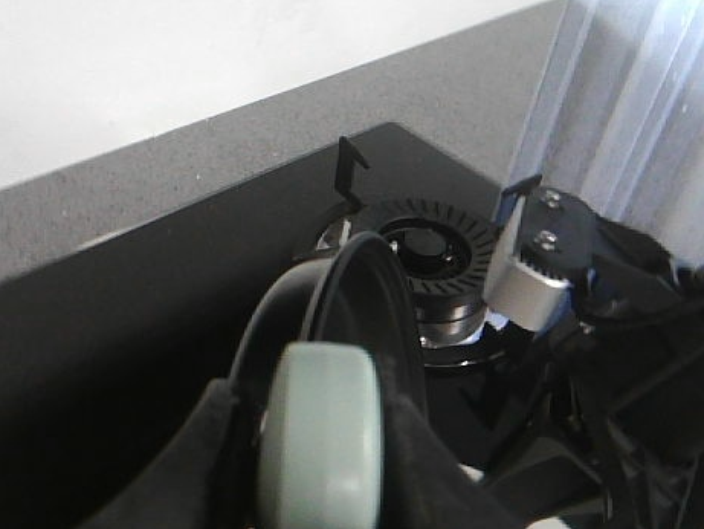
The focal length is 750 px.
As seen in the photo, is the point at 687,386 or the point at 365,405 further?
the point at 687,386

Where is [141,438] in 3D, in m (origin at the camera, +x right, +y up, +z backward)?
(-0.121, -0.100, -0.426)

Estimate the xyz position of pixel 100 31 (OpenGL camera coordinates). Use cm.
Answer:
(-19.3, 17.9, -56.9)

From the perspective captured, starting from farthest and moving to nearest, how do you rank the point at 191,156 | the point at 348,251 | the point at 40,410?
the point at 191,156, the point at 40,410, the point at 348,251

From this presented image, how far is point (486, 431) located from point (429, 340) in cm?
7.2

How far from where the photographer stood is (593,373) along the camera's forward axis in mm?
301

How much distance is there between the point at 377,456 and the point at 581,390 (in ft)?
0.746

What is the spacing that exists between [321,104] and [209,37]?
156mm

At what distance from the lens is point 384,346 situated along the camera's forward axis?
9.24 inches

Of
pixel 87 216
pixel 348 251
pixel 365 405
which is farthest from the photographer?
pixel 87 216

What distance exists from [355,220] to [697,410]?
0.331m

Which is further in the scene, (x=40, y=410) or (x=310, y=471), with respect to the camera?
(x=40, y=410)

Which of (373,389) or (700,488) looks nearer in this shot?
(373,389)

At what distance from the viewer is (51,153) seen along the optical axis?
0.602 metres

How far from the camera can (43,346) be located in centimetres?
47.7

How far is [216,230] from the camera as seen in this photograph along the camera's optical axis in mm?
594

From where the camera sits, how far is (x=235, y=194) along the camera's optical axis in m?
0.632

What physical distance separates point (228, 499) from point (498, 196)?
616 millimetres

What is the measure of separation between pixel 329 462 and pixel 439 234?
19.15 inches

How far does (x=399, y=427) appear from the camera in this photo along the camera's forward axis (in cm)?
10.4

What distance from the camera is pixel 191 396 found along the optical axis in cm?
45.4

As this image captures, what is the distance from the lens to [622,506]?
260 millimetres

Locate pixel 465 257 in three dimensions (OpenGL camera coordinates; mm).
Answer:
(83, 5, -555)
